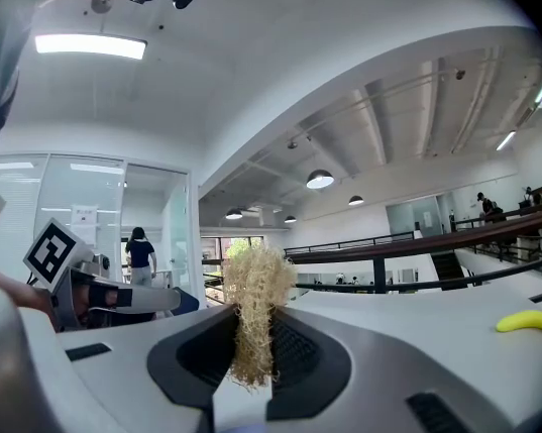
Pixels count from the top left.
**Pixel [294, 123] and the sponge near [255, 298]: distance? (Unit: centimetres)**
157.9 centimetres

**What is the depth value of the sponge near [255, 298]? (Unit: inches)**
3.6 inches

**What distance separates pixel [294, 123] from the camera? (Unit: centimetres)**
134.4 centimetres

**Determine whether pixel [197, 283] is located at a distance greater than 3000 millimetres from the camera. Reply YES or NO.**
NO

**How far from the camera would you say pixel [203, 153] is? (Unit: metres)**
2.353 metres

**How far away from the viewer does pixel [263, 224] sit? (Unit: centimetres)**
535.8 centimetres

